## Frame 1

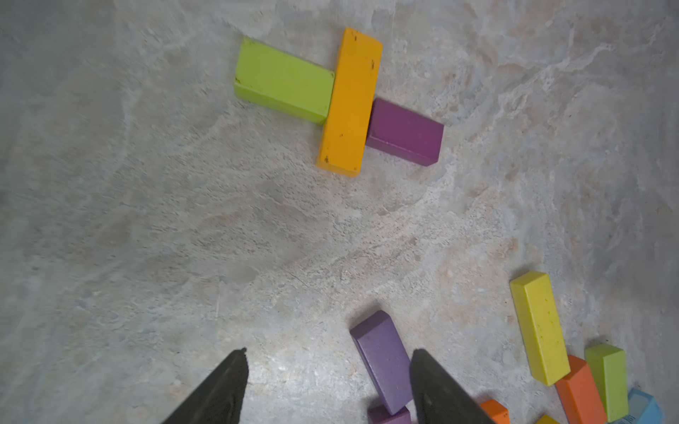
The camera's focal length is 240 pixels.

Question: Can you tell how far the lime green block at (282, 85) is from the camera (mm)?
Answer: 149 millimeters

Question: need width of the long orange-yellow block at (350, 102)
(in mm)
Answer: 29 millimeters

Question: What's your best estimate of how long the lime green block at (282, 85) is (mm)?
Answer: 59 millimeters

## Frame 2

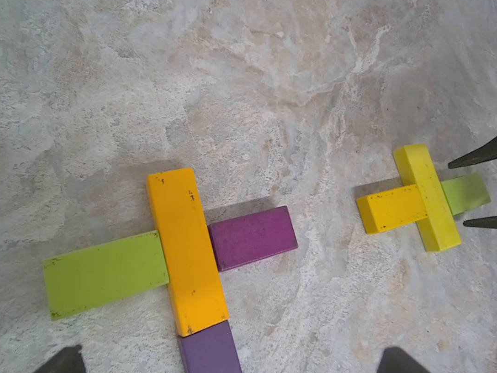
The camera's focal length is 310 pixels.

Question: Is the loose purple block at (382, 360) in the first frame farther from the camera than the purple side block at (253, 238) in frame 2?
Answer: no

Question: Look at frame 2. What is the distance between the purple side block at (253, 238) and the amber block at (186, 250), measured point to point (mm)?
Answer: 44 millimeters

